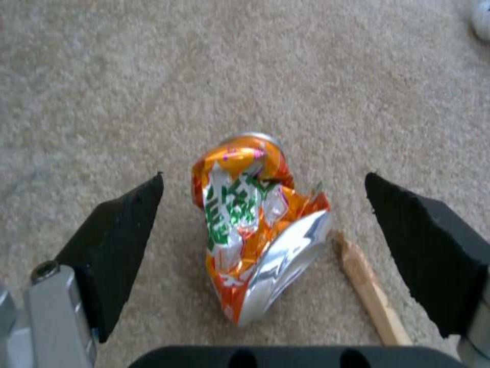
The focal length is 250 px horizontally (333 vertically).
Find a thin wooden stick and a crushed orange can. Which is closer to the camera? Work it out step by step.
Thin wooden stick: at (370, 291), depth ≈ 16.2 cm
Crushed orange can: at (254, 225), depth ≈ 13.5 cm
Compare the depths: 13.5 < 16.2
Closer: crushed orange can
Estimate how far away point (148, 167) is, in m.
0.186
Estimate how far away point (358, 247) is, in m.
0.172
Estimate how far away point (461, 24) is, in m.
0.363
